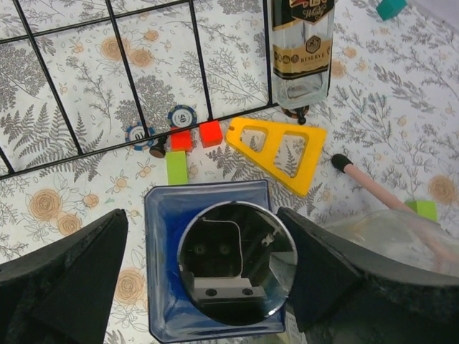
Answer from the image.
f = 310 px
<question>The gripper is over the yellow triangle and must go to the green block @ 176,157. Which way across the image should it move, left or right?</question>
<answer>left</answer>
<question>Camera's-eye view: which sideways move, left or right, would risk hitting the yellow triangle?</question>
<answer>right</answer>
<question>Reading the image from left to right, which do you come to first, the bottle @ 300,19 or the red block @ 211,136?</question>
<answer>the red block</answer>
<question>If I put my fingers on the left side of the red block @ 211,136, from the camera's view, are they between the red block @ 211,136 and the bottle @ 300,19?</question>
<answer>no</answer>
